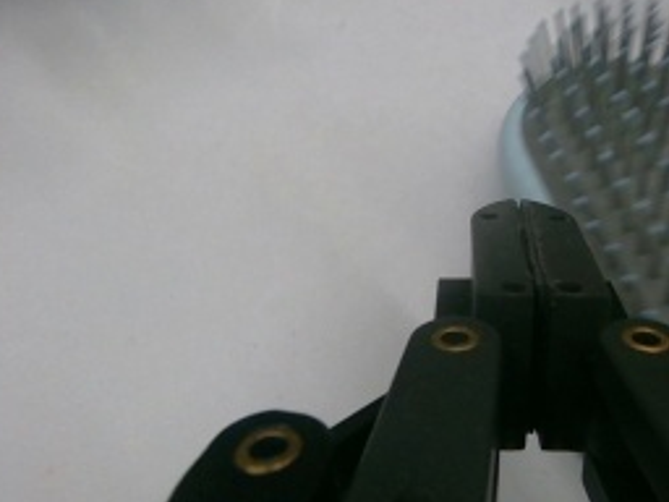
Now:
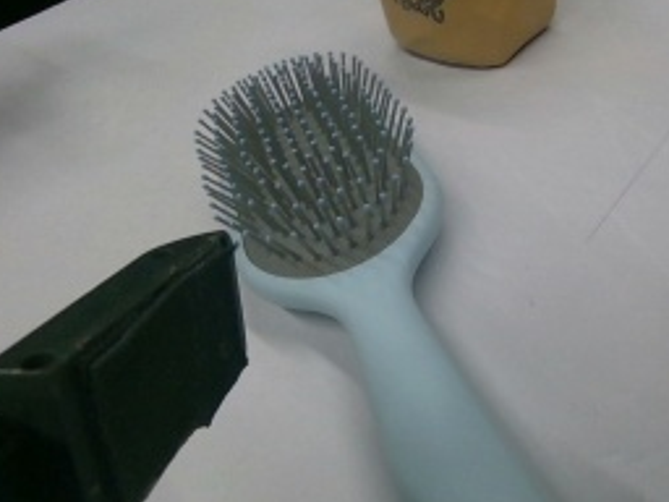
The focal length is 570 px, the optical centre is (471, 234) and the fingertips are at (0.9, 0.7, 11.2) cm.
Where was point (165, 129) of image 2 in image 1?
[358, 30]
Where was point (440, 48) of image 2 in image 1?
out of view
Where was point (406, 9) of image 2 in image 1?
out of view
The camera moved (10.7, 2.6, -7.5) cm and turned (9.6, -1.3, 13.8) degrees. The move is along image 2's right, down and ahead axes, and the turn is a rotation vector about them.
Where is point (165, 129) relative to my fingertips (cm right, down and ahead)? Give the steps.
Match in image 1: (358, 30)
Lens distortion: small
Without the rotation = (358, 30) rotated by (-9.6, 1.3, -13.8) degrees = (343, 162)
Shift in x = 343 − 165 = 178 px
Pixels from centre = 343 − 471 = -128 px
Depth = (focal length × move right − pixels from centre × move ahead) ÷ shift = (570 × 10.7 − (-128) × (-7.5)) ÷ 178 = (6099 − 960) ÷ 178 = 5139 ÷ 178 = 28.9 cm
Right of the camera = (x − centre x) × depth ÷ focal length = (165 − 471) × 28.9 ÷ 570 = -15.5 cm
Down from the camera = (y − centre y) × depth ÷ focal length = (129 − 234) × 28.9 ÷ 570 = -5.3 cm
Offset = (right, down, depth) − fingertips = (-15.5, -5.3, 28.9) − (0.9, 0.7, 11.2) = (-16.4, -6.0, 17.7) cm
Between the fingers? no
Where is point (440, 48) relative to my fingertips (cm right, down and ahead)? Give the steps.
Match in image 1: out of view, so can't triangulate
Estimated depth ≈ 26.5 cm
Right of the camera = (x − centre x) × depth ÷ focal length = (440 − 471) × 26.5 ÷ 570 = -1.4 cm
Down from the camera = (y − centre y) × depth ÷ focal length = (48 − 234) × 26.5 ÷ 570 = -8.6 cm
Offset = (right, down, depth) − fingertips = (-1.4, -8.6, 26.5) − (0.9, 0.7, 11.2) = (-2.3, -9.3, 15.3) cm
Between the fingers? no
